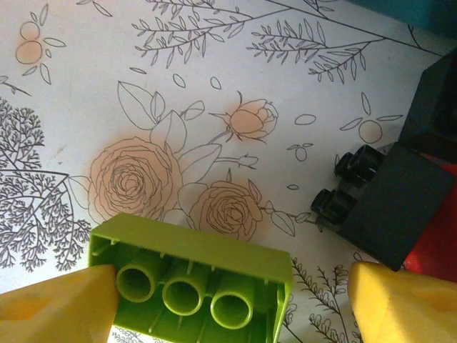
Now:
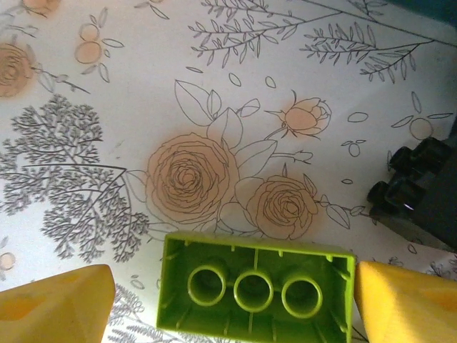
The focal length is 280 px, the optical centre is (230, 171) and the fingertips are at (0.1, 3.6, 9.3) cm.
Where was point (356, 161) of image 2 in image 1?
[303, 165]
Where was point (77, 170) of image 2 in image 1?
[18, 176]
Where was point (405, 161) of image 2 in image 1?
[347, 167]
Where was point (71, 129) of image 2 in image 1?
[12, 133]
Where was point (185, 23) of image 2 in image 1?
[128, 20]
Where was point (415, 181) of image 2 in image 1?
[348, 191]
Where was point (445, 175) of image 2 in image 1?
[377, 184]
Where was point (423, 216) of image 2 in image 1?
[350, 229]
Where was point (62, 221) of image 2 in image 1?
[3, 229]
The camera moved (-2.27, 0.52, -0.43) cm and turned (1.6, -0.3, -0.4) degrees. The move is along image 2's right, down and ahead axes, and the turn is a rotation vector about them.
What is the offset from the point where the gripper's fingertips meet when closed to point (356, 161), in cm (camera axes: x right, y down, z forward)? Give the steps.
Same point in image 1: (303, 165)
Lens distortion: small
Corrected for the turn = (303, 165) rotated by (-1.6, 0.3, 0.4) degrees = (305, 173)
Shift in x = 305 - 356 = -51 px
Pixels from centre = 305 - 230 = 75 px
Depth = (focal length * move right - pixels from centre * move ahead) / shift = (280 * (-2.27) - 75 * (-0.43)) / (-51) = (-635.6 - (-32.25)) / (-51) = -603.35 / (-51) = 11.8 cm
Right of the camera = (x - centre x) * depth / focal length = (356 - 230) * 11.8 / 280 = 5.3 cm
Down from the camera = (y - centre y) * depth / focal length = (161 - 171) * 11.8 / 280 = -0.4 cm
Offset = (right, down, depth) - fingertips = (5.3, -0.4, 11.8) - (0.1, 3.6, 9.3) = (5.2, -4.0, 2.5) cm
Between the fingers? no
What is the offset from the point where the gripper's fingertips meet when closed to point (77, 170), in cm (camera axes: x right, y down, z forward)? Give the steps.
Same point in image 1: (18, 176)
Lens distortion: small
Corrected for the turn = (18, 176) rotated by (-1.6, 0.3, 0.4) degrees = (20, 182)
Shift in x = 20 - 77 = -57 px
Pixels from centre = 20 - 230 = -210 px
Depth = (focal length * move right - pixels from centre * move ahead) / shift = (280 * (-2.27) - (-210) * (-0.43)) / (-57) = (-635.6 - 90.3) / (-57) = -725.9 / (-57) = 12.7 cm
Right of the camera = (x - centre x) * depth / focal length = (77 - 230) * 12.7 / 280 = -6.9 cm
Down from the camera = (y - centre y) * depth / focal length = (170 - 171) * 12.7 / 280 = 0.0 cm
Offset = (right, down, depth) - fingertips = (-6.9, 0.0, 12.7) - (0.1, 3.6, 9.3) = (-7.0, -3.6, 3.4) cm
Between the fingers? no
